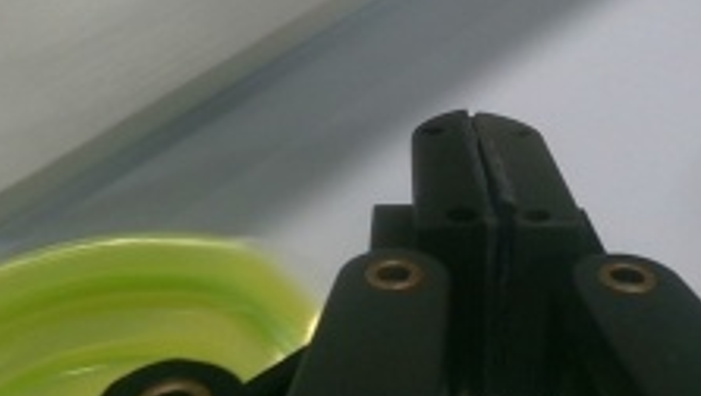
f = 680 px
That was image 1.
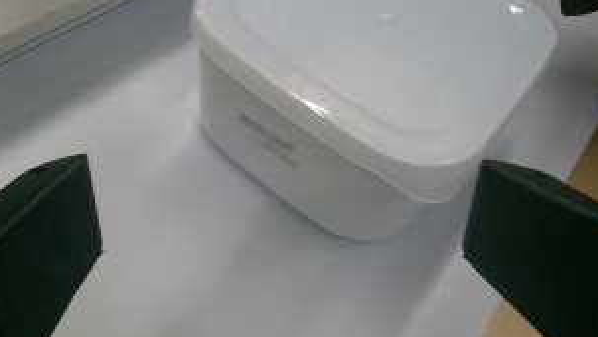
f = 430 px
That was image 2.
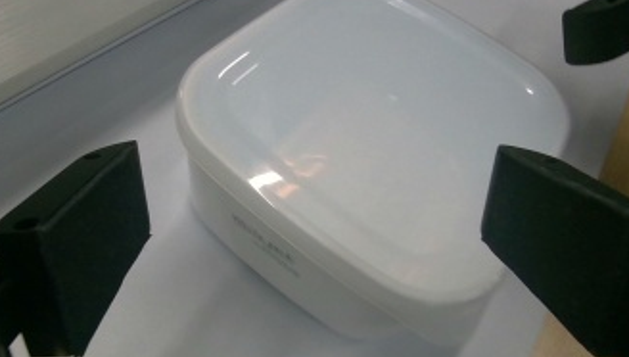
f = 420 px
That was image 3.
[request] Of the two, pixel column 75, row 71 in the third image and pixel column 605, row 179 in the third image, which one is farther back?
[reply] pixel column 605, row 179 in the third image
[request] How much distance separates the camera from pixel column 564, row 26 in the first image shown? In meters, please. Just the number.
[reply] 0.215
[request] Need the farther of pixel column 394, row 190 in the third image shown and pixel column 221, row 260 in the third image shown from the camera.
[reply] pixel column 221, row 260 in the third image shown
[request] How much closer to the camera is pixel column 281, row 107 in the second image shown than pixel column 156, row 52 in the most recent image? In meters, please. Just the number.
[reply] 0.080
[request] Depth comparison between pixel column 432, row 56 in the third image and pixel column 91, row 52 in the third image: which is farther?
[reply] pixel column 91, row 52 in the third image
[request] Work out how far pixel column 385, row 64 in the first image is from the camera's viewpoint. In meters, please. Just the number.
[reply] 0.207
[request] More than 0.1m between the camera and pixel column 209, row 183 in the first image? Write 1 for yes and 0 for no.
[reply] 1
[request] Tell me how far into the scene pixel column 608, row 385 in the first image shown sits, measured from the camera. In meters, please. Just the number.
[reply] 0.065
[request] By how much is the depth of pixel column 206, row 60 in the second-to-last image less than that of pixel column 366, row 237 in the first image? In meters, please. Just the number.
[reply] 0.024
